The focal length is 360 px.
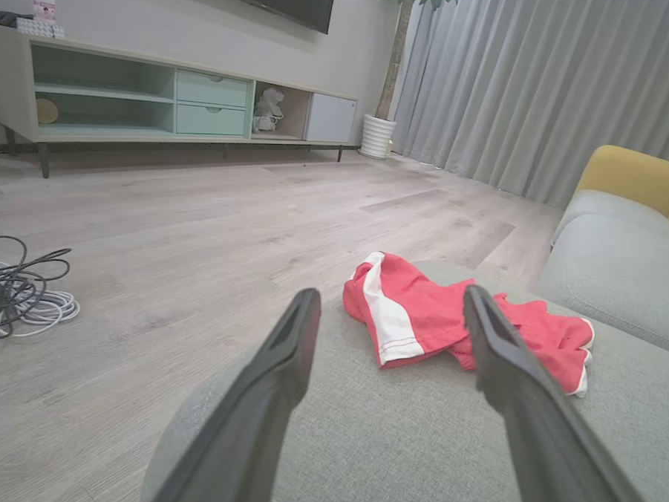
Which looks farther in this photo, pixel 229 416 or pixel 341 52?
pixel 341 52

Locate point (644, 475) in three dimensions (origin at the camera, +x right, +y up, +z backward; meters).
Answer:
(0.235, -0.172, -0.230)

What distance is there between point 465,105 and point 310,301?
4.135 m

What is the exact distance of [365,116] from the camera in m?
3.551

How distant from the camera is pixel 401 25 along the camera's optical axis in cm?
329.1

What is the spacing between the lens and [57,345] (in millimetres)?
770

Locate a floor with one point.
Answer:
(211, 206)

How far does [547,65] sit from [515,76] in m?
0.295

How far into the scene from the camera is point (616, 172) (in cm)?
231.6

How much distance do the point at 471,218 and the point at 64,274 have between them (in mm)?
2045

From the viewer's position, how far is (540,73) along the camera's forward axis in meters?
3.205

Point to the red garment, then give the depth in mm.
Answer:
(419, 318), 333 mm

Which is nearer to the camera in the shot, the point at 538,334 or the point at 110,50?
the point at 538,334

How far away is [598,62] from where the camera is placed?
291.3 centimetres

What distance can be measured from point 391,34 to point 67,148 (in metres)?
2.848

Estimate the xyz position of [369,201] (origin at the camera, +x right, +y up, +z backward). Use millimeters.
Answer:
(210, 291, -2149)

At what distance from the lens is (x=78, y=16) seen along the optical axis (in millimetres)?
1686

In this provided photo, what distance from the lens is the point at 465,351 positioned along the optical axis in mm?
312

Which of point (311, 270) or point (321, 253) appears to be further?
point (321, 253)
